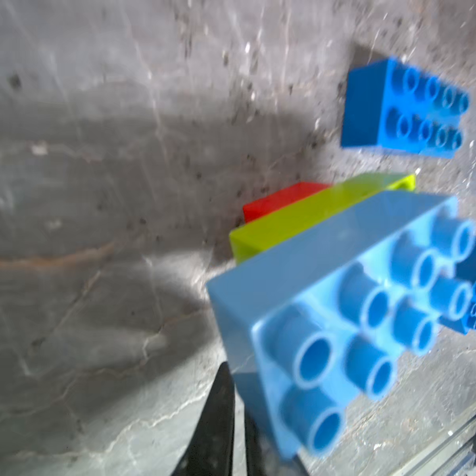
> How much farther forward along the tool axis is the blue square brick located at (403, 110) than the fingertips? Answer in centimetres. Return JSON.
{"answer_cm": 5.7}
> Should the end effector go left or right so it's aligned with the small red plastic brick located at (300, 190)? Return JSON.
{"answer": "right"}
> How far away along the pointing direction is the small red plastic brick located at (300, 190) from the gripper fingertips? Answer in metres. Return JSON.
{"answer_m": 0.037}
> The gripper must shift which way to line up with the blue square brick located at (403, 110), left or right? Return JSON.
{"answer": "right"}
